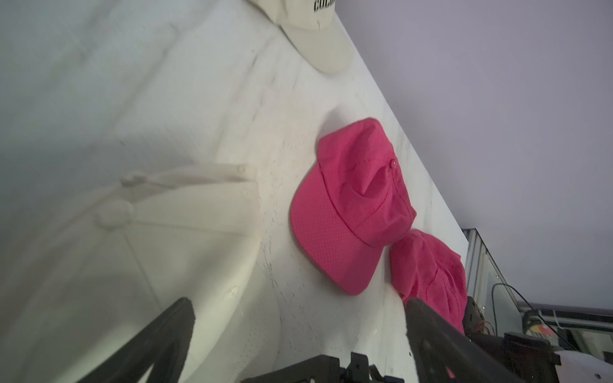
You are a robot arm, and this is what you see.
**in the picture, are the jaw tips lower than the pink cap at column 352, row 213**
yes

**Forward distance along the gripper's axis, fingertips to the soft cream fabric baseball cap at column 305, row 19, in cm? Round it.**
approximately 40 centimetres

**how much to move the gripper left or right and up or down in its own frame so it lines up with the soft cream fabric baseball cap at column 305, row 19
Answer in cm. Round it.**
right 1 centimetre, then up 17 centimetres

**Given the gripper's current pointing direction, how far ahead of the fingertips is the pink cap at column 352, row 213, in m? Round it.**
approximately 0.19 metres

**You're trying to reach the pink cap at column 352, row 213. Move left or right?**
right

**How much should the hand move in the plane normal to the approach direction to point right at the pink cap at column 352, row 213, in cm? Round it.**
right 7 centimetres, down 8 centimetres

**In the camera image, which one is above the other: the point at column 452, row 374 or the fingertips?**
the fingertips

